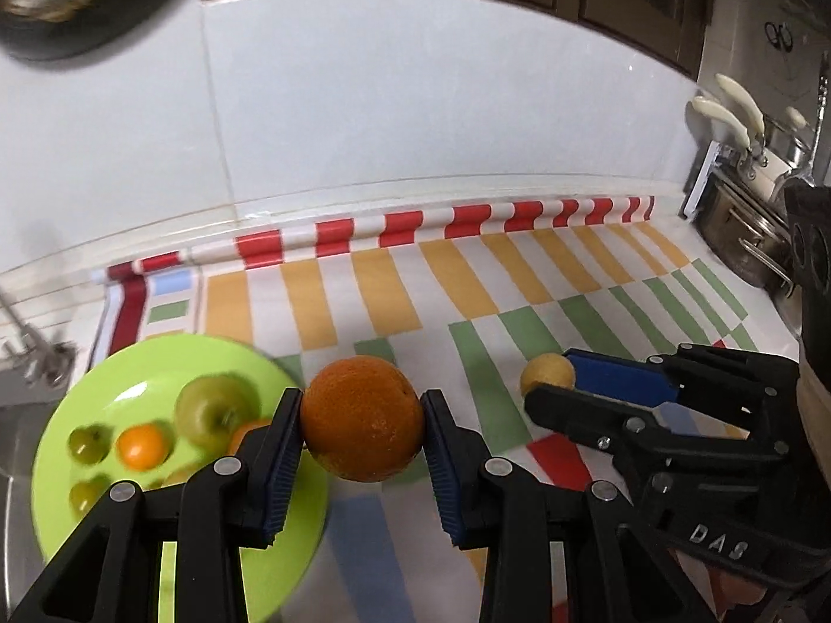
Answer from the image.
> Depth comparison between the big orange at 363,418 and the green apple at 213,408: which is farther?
The green apple is more distant.
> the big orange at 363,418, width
3.7 centimetres wide.
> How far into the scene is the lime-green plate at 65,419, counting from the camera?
Estimated at 19.9 centimetres.
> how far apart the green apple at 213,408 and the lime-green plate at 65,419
My estimate is 14.6 centimetres.
